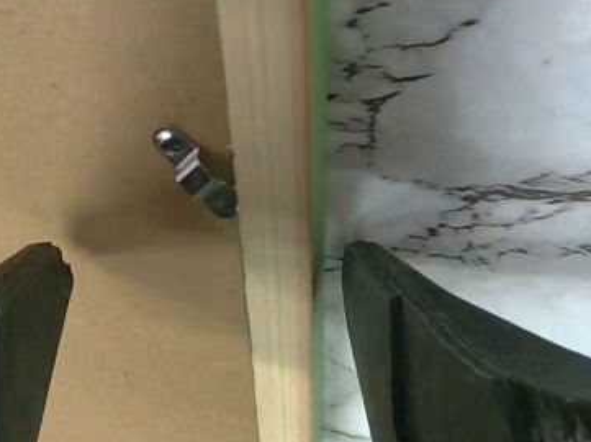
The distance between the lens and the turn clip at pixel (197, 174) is 13 cm.
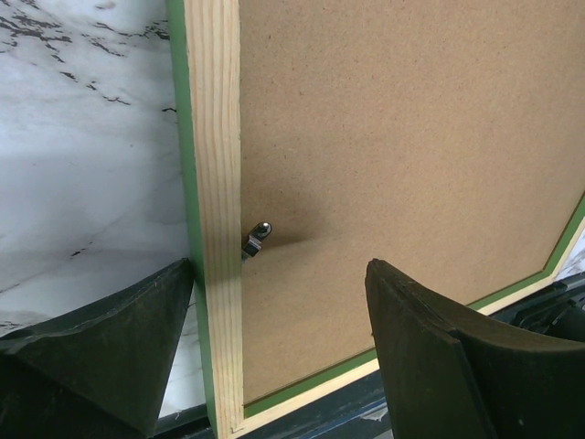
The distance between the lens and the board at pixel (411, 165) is 18 cm.
